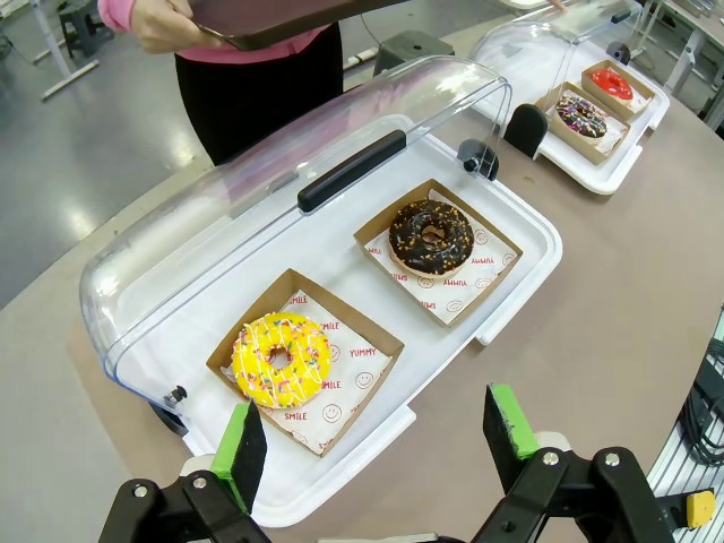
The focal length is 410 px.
Any idea how far the point at 391,325 is from the point at 54,70? Answer in cm. Answer in a sentence.

The estimated distance from the point at 54,70 to the point at 391,325 is 351.5 cm.

Any idea how far the point at 307,472 is from the point at 179,319? Answer in cm. Answer in a sentence.

The estimated distance from the point at 179,319 to the point at 307,472 is 21.1 cm.

Any idea how far the point at 158,381 is from the point at 506,43? Answer in cm. Answer in a sentence.

The estimated distance from the point at 506,43 to the point at 158,381 is 57.3 cm.

camera to the point at 158,381 distance pls
Answer in cm. Answer in a sentence.

Relative to the camera, the point at 158,381 sits at a depth of 36.4 cm.

Estimate the distance between the camera and the point at 506,43. Answer in cm. Answer in a sentence.

From the viewpoint of this photo, the point at 506,43 is 45.1 cm away.

What depth does the camera see the point at 179,319 at? Answer in cm. Answer in a sentence.

The point at 179,319 appears at a camera distance of 41.3 cm.

What's the camera depth reading for the point at 126,163? Answer in cm. Answer in a sentence.

The distance from the camera to the point at 126,163 is 176.5 cm.

